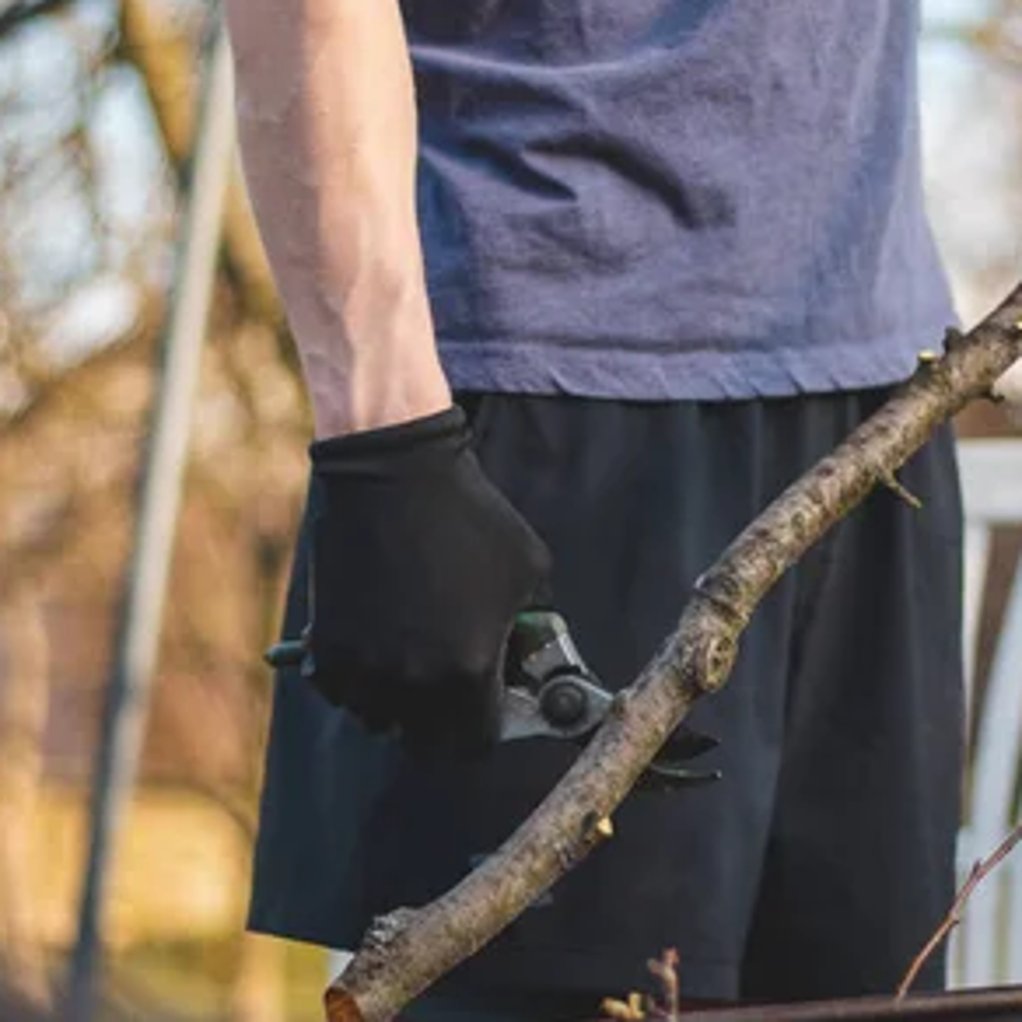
the pruning shear how wide
Round it.
Around 6 centimetres

the black glove at <414, 582>, width
Round it.
Around 13 centimetres

What is the depth value of the pruning shear? Round it.
Around 212 centimetres

